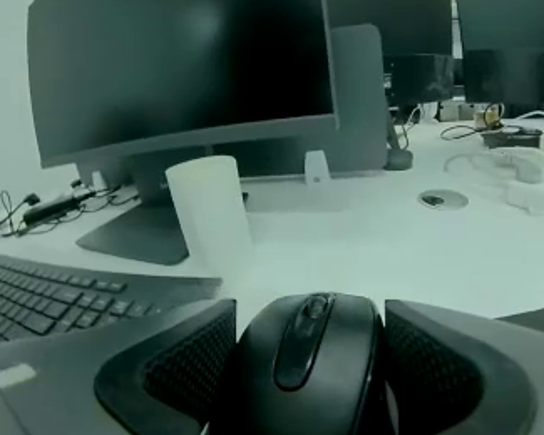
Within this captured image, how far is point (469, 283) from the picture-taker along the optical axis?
160mm

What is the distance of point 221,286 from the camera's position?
202 mm

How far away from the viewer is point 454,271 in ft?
0.573

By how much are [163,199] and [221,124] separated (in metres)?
0.222

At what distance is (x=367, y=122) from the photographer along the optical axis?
36.1 cm

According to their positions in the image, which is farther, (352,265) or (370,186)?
(370,186)

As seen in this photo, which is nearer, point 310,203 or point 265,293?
point 265,293

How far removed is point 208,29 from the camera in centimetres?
19.9

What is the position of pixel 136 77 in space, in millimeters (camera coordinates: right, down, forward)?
(-158, -152, 246)

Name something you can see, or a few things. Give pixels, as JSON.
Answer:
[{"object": "mouse", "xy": [302, 419]}]

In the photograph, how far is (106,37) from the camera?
241mm

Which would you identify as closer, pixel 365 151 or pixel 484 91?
pixel 365 151

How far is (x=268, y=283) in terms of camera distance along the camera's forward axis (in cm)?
21.8

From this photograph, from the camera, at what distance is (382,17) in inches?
18.40

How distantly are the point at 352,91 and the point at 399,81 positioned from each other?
0.307m

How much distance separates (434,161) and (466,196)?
0.175 meters

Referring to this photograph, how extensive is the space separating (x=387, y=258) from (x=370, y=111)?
0.821ft

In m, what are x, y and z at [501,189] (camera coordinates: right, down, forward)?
(0.316, -0.029, 0.266)
